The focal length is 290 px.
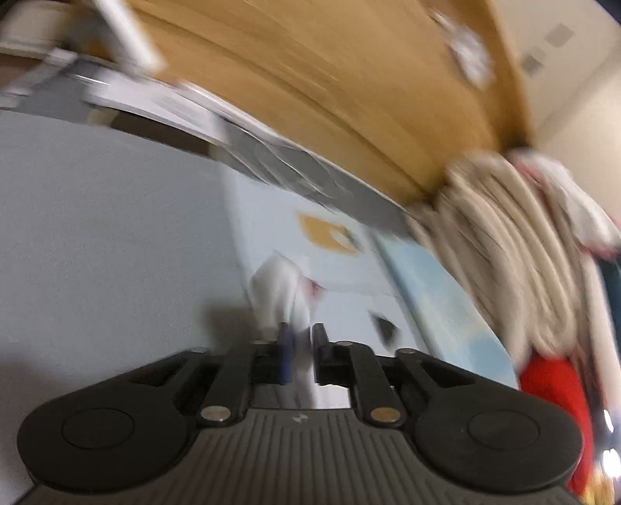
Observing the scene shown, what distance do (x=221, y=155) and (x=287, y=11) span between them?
277mm

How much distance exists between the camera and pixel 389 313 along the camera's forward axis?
1.499ft

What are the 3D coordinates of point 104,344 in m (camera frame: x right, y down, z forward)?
(-0.140, 0.058, 0.163)

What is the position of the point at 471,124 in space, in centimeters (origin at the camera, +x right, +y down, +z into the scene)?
(48.2, -39.3, 66.2)

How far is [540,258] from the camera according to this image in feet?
1.886

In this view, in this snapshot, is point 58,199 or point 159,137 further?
point 159,137

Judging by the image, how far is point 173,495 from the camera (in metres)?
0.035

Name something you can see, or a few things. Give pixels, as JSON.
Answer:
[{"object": "white cloth", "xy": [286, 295]}]

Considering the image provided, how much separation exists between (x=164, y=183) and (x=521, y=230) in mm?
810

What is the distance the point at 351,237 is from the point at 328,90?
0.293 m

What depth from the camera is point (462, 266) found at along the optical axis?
27.37 inches

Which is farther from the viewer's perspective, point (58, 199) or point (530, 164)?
point (530, 164)

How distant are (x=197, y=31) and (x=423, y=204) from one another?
0.767m

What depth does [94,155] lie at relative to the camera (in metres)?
0.238

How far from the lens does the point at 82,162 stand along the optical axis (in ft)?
0.732

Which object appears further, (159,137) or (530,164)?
(530,164)

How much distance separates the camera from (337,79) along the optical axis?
482mm

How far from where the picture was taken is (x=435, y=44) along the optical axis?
0.449m
